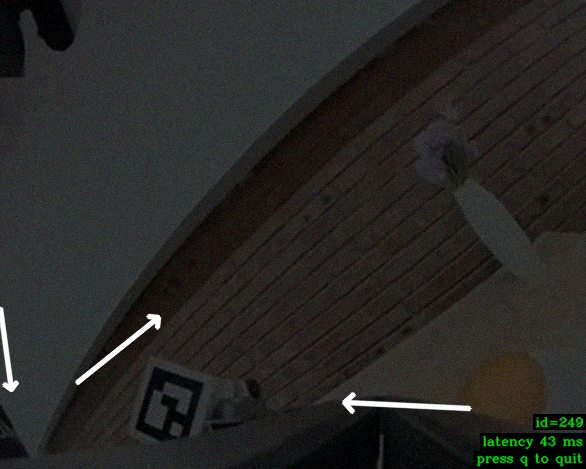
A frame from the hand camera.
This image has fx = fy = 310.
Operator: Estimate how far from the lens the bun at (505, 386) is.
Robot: approximately 18.8 centimetres
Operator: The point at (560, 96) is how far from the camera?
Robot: approximately 64.5 centimetres
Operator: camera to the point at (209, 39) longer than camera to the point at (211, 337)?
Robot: no
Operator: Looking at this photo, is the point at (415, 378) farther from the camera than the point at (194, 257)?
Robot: no
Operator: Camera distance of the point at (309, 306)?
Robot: approximately 98.8 centimetres
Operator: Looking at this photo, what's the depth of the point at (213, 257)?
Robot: approximately 113.5 centimetres
